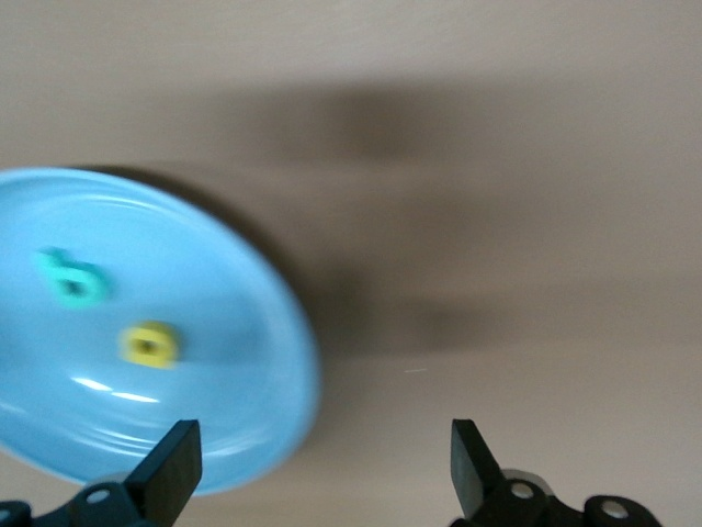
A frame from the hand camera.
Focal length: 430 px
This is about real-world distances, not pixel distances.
**How far is pixel (269, 423) away from pixel (592, 413)? Round it.**
Roughly 0.19 m.

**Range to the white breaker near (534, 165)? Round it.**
Can't see any white breaker.

**From this vantage point, how far off is the round sky-blue plate near (236, 340)? Round it.**
Roughly 0.22 m.

